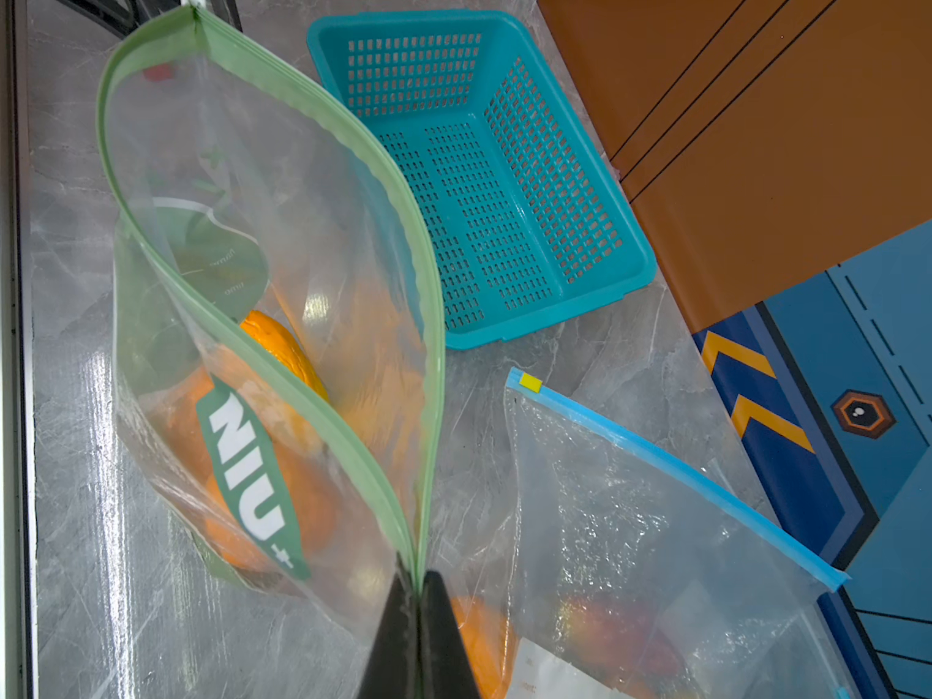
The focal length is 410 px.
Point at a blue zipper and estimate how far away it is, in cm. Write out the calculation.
Location: (559, 404)
Endpoints: (510, 371), (844, 581)
Apparent size = √((844 - 510)² + (581 - 371)²) = 395 px
Real size ≈ 26.3 cm
Distance from the camera = focal length · real size / apparent size = 410 · 26.3 / 395 = 27.3 cm
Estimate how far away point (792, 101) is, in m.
0.416
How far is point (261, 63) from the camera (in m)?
0.144
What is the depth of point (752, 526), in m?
0.279
